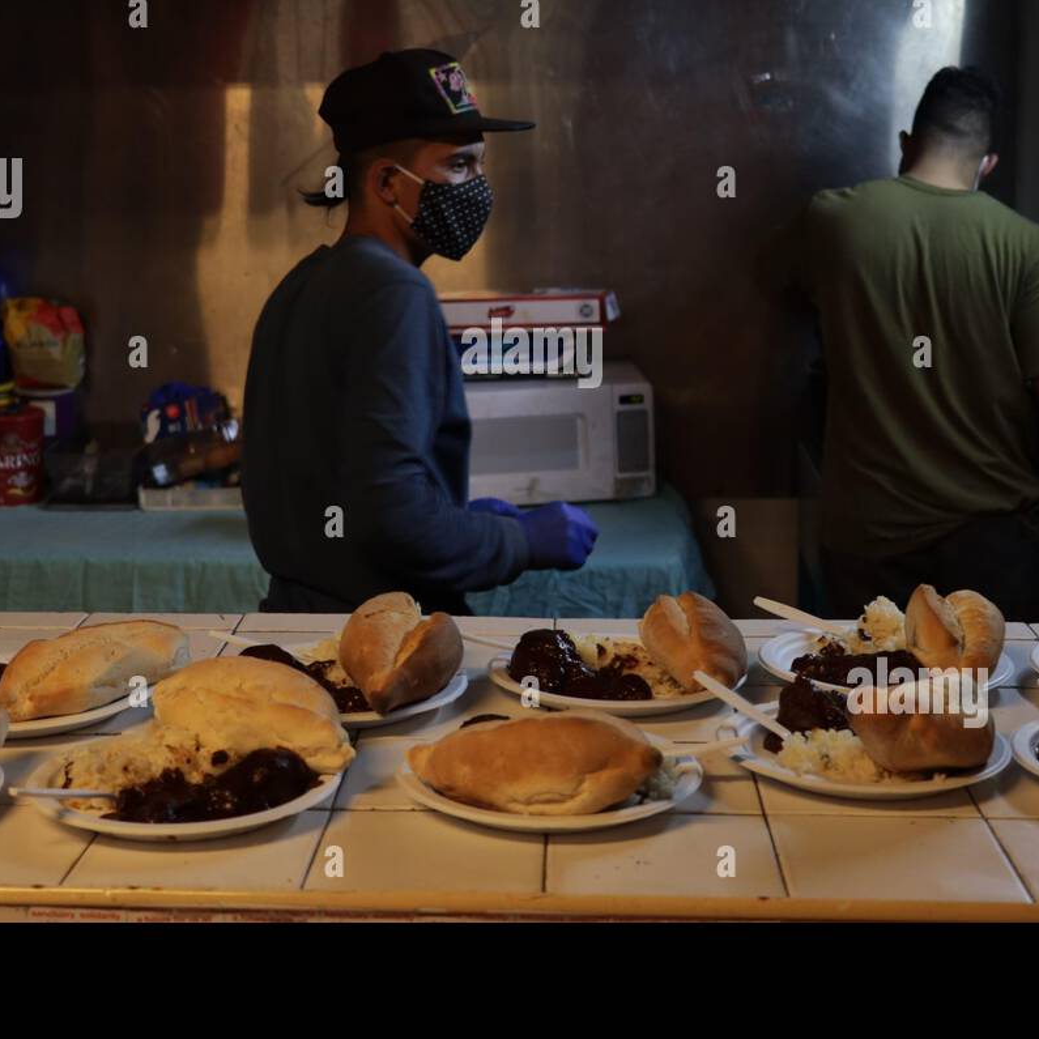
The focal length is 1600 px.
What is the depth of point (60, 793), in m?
1.488
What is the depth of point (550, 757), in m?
1.501
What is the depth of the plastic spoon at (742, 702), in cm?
166.6
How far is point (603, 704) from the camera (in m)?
1.761
